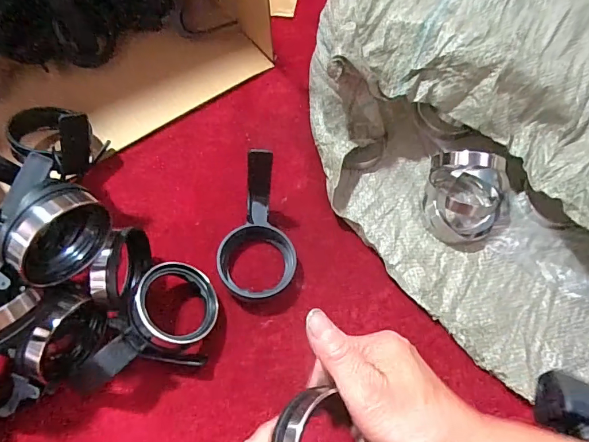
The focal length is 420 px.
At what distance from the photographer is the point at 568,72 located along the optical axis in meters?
0.405

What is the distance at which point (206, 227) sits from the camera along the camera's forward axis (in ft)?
1.384

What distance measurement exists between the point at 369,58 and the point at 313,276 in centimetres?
21.9

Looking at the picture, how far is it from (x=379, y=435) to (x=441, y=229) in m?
0.252

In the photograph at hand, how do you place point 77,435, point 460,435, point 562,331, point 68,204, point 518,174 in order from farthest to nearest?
point 518,174
point 562,331
point 77,435
point 68,204
point 460,435

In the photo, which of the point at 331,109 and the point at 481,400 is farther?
the point at 331,109

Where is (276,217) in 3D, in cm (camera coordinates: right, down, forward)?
(-1.8, -0.3, 42.3)

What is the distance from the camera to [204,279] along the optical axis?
0.368m

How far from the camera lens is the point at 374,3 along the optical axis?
1.450 feet

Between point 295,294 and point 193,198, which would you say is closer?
point 295,294

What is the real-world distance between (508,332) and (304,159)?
0.857ft

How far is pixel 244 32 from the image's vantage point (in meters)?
0.509

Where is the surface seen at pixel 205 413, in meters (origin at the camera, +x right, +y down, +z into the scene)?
(-0.074, 0.160, 0.348)

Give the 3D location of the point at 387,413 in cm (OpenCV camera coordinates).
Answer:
(4.8, 10.0, 21.7)

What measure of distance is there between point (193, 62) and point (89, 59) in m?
0.115

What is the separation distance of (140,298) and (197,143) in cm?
19.7

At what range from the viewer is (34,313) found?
29.6cm

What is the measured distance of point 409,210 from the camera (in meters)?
0.434

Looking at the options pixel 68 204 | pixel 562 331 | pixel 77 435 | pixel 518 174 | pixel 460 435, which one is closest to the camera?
pixel 460 435

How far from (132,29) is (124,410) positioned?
40.5 centimetres

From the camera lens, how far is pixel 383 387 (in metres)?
0.223

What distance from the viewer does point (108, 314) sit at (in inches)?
14.59

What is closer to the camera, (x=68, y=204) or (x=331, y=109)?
(x=68, y=204)
